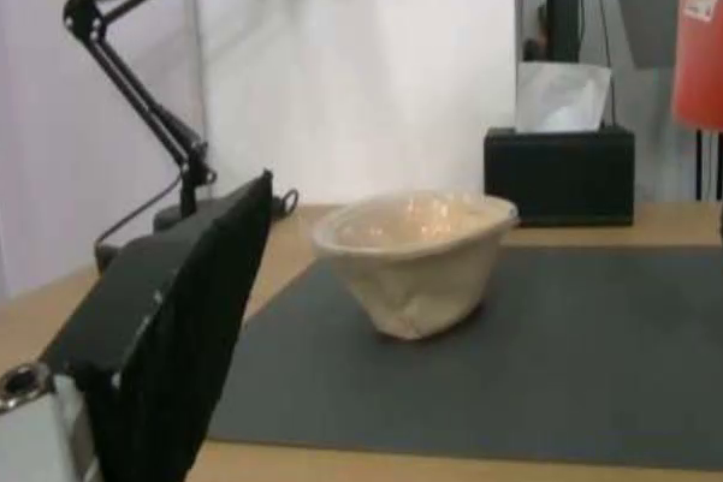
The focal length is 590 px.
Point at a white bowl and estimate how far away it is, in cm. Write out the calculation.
Location: (413, 255)
Opposite edges: (347, 284), (506, 231)
Apparent size = sqrt((506 - 347)**2 + (284 - 231)**2) = 168 px
Real size ~ 13.1 cm
Depth = focal length * real size / apparent size = 590 * 13.1 / 168 = 46.0 cm
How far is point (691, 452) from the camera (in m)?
0.329
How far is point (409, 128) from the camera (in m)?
0.956
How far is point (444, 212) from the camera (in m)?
0.587
